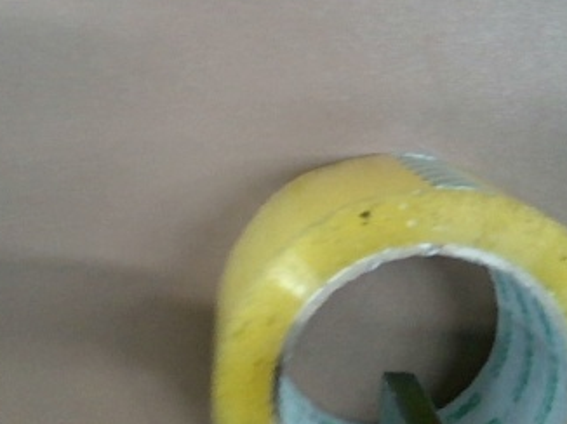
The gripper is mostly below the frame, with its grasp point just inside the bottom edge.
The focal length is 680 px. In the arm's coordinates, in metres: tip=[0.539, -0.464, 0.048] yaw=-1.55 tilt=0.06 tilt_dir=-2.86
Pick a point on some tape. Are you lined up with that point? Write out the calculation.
Tape: pixel (260, 324)
Where the gripper would land: (194, 330)
Error right in the image ≈ 0.018 m
Error up in the image ≈ 0.023 m
Image right, in the arm's axes = (cos(yaw), sin(yaw)) = (cos(-1.55), sin(-1.55)) = (0.021, -1.000)
Image up, in the arm's axes = (-sin(yaw), cos(yaw)) = (1.000, 0.021)
Move = error right × image right + error up × image up = 0.018 × (0.021, -1.000) + 0.023 × (1.000, 0.021) = (0.023, -0.018) m
Goal = tip + move = (0.539, -0.464) + (0.023, -0.018) = (0.562, -0.482) m
Length of the move = √(0.023² + (-0.018)²) = 0.029 m
Lined up (within 0.02 m)? 0.029 ≥ 0.02, so no
